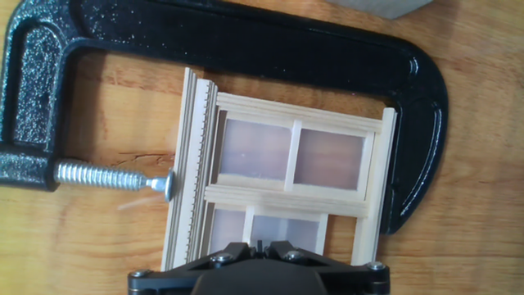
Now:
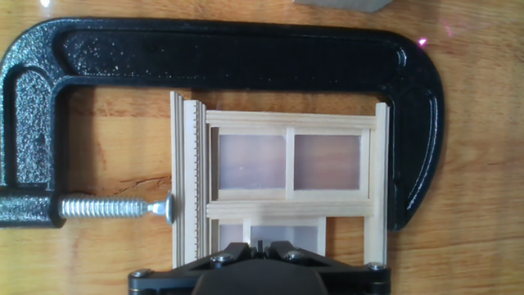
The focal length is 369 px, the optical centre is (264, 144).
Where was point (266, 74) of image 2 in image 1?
[281, 64]
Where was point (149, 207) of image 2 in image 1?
[147, 182]
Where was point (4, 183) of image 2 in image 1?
[0, 139]
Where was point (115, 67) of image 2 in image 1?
[131, 36]
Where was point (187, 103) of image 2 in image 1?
[200, 82]
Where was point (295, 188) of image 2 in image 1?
[295, 182]
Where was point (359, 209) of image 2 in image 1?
[354, 210]
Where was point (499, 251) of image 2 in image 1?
[479, 267]
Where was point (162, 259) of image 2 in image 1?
[152, 237]
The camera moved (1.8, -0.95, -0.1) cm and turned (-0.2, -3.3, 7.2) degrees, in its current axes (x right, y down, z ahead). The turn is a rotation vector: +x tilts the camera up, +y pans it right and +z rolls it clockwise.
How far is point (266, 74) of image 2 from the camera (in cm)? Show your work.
In image 1: (281, 64)
Lens distortion: small
Corrected for the turn = (281, 64) rotated by (0.2, 3.3, -7.2) degrees = (292, 60)
Shift in x = 292 - 266 = 26 px
Pixels from centre = 292 - 264 = 28 px
Depth = (focal length * move right - pixels from centre * move ahead) / shift = (369 * 1.8 - 28 * (-0.1)) / 26 = (664.2 - (-2.8)) / 26 = 667 / 26 = 25.7 cm
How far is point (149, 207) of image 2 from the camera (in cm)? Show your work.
In image 1: (147, 182)
Lens distortion: small
Corrected for the turn = (147, 182) rotated by (0.2, 3.3, -7.2) degrees = (175, 193)
Shift in x = 175 - 149 = 26 px
Pixels from centre = 175 - 264 = -89 px
Depth = (focal length * move right - pixels from centre * move ahead) / shift = (369 * 1.8 - (-89) * (-0.1)) / 26 = (664.2 - 8.9) / 26 = 655.3 / 26 = 25.2 cm
